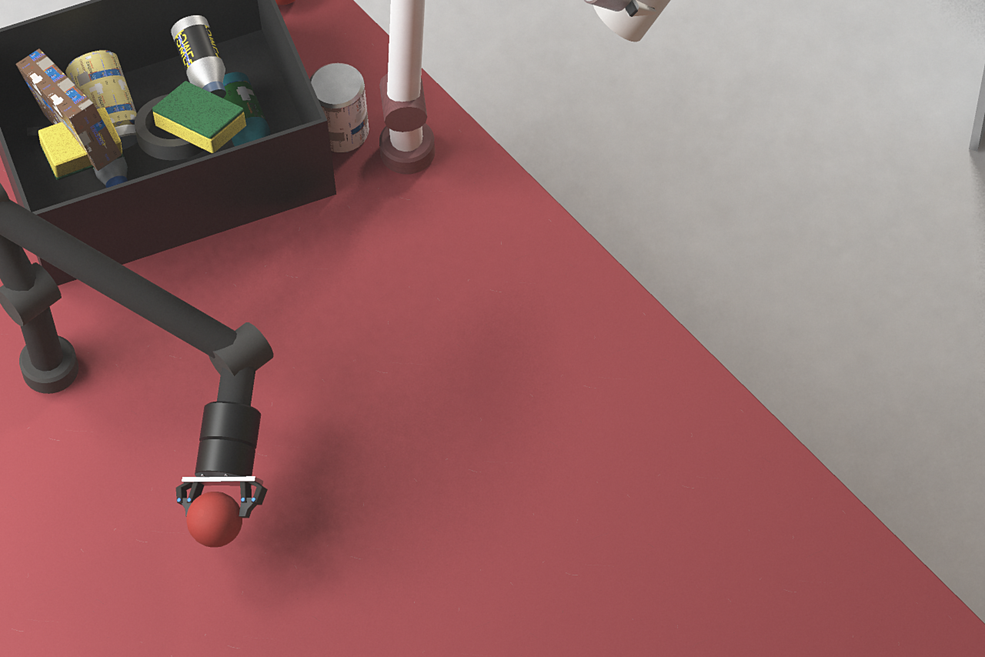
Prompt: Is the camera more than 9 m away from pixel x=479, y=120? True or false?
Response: false

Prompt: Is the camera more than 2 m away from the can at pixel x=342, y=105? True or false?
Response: true

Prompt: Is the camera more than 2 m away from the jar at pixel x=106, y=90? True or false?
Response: true

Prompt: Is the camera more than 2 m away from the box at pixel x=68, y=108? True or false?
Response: true

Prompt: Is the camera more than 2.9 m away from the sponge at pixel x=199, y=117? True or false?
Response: true

